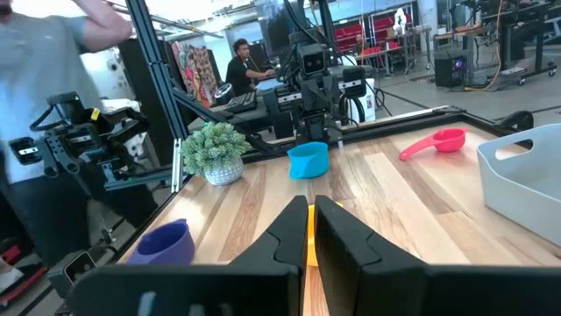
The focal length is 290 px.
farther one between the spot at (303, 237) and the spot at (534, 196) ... The spot at (534, 196).
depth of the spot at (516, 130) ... 22 in.
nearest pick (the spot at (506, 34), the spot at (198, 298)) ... The spot at (198, 298).
